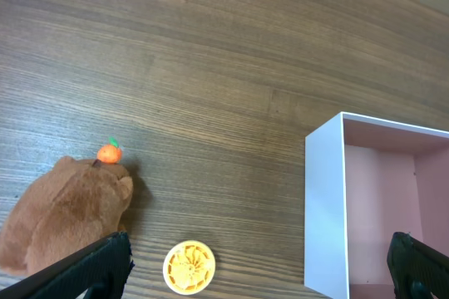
If this image were projected onto a thin translucent screen, which side of the brown plush toy would the yellow disc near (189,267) seem to be on, left or right, to someone standing behind the screen?
Left.
Suppose a straight sweep across the picture passes the yellow disc and then the brown plush toy. Does it end on the right or left side?
Left.
